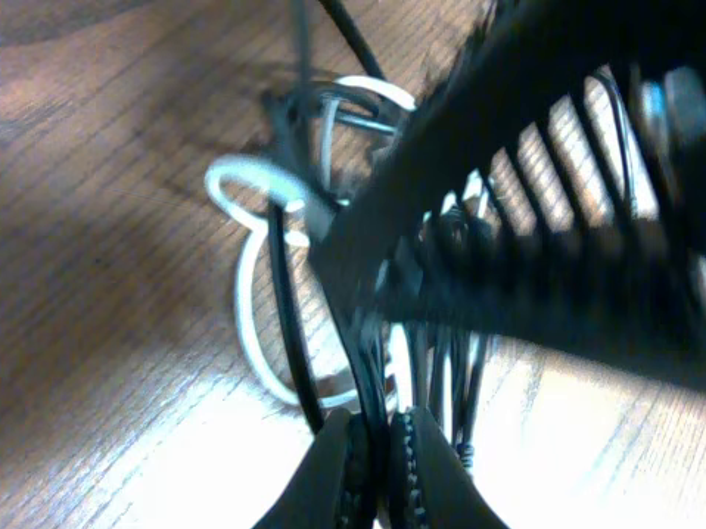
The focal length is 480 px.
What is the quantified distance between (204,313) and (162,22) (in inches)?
3.54

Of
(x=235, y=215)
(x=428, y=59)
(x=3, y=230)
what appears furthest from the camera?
(x=428, y=59)

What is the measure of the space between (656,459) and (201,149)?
26.4 cm

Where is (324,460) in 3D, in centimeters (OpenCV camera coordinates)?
(-0.4, 2.9, 7.2)

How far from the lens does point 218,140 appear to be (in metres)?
0.154

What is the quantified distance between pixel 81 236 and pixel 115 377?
40 millimetres

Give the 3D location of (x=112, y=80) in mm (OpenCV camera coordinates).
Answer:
(-69, -53, 142)

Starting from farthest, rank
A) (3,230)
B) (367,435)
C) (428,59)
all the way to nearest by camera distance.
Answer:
1. (428,59)
2. (3,230)
3. (367,435)

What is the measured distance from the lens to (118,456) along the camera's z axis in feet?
0.439

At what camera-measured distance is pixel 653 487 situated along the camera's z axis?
237 mm

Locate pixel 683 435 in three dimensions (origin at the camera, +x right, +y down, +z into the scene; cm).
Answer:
(18.3, 9.5, 25.2)

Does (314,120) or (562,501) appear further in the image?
(562,501)

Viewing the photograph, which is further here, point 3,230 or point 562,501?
point 562,501

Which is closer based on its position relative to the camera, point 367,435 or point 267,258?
point 367,435

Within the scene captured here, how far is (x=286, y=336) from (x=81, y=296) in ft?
0.194

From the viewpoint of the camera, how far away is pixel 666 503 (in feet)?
0.791

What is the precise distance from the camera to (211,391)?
146 millimetres

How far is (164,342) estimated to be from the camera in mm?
142

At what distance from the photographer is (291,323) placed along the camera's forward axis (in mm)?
159

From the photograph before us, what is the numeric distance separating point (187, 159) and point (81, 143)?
0.028m

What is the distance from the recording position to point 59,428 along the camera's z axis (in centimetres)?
12.9

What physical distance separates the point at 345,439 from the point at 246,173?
0.103m

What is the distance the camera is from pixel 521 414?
0.657 feet
